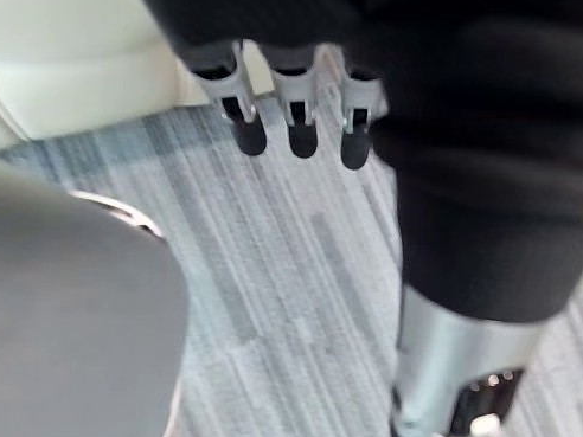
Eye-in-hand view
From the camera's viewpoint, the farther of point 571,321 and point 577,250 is point 571,321.
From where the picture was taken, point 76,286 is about 4.2 inches away.
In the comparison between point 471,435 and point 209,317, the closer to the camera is point 471,435.
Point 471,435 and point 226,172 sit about 23.3 inches from each other.
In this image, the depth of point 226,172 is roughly 25.1 inches.
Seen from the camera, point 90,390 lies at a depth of 4.1 inches.
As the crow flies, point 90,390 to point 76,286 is 1.2 inches.
